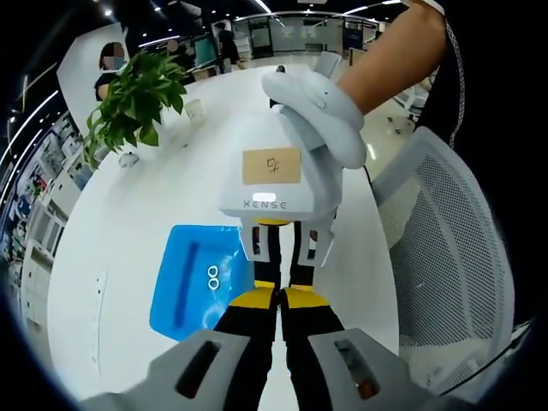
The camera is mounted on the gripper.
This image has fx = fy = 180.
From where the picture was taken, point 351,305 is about 20.6 centimetres away.
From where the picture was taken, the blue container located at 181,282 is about 23.9 centimetres away.
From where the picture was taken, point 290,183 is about 7.4 centimetres away.
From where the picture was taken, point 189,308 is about 21.8 centimetres away.
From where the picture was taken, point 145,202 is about 36.6 centimetres away.
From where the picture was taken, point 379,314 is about 18.9 centimetres away.
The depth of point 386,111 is 201.4 centimetres.
